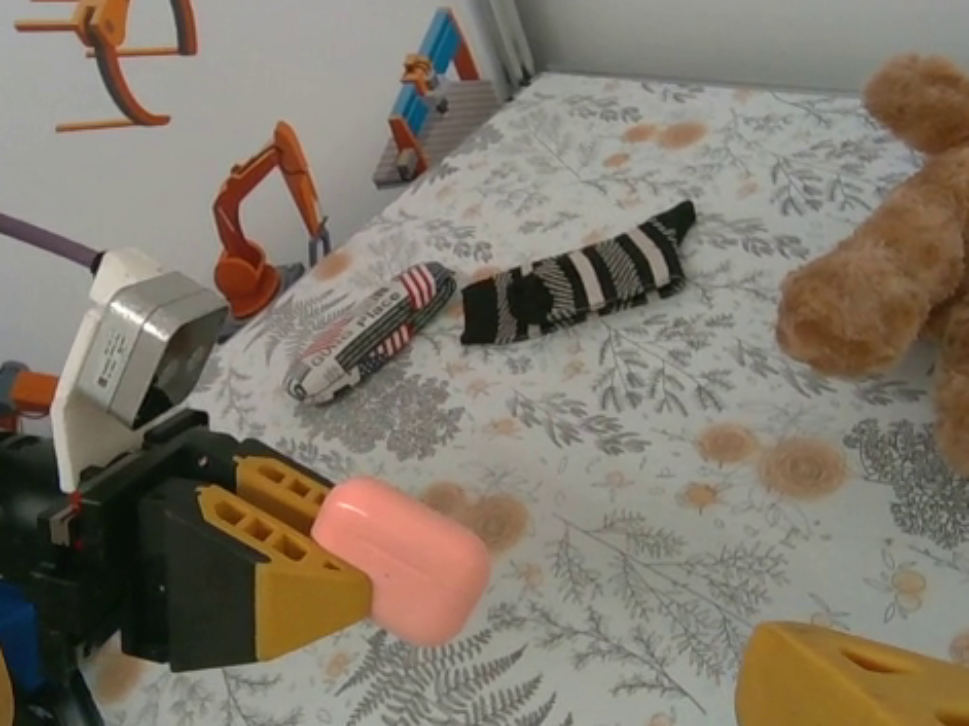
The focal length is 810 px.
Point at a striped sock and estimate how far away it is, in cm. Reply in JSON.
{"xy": [537, 299], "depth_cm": 60.0}
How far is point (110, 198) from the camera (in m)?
0.74
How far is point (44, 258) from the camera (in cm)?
72.4
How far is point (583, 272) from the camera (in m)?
0.59
